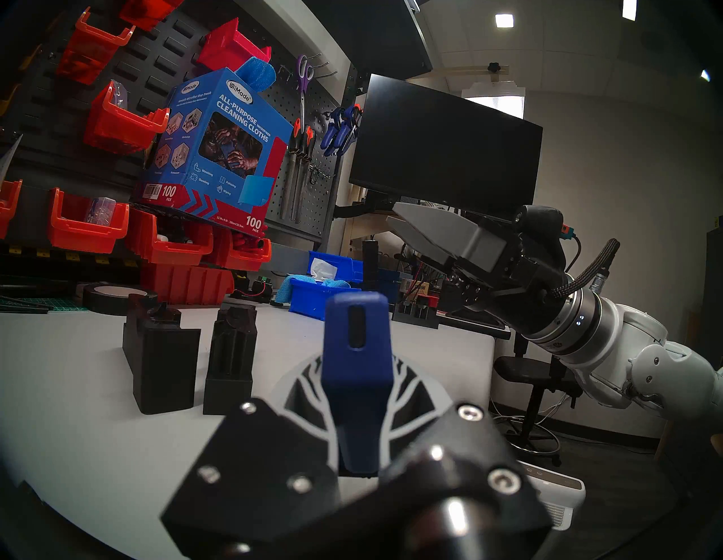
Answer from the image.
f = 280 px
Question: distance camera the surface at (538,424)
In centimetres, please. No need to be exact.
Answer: 208 cm

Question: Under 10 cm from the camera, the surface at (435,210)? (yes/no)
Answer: no

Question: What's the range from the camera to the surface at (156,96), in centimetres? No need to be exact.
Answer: 45 cm

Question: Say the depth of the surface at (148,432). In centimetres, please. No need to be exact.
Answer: 14 cm

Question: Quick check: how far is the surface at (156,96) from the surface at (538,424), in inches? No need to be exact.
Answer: 116 in

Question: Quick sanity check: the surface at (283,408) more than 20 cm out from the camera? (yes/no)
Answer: no

